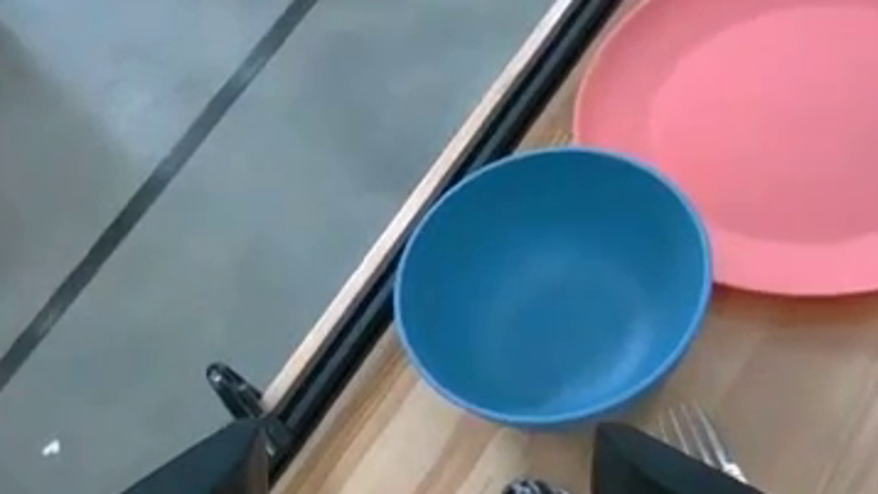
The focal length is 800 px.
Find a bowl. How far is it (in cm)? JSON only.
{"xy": [552, 271], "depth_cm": 43.7}
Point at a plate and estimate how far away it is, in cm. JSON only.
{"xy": [847, 82], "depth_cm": 44.4}
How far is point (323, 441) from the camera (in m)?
0.463
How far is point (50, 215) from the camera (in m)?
2.034
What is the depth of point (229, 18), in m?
2.130
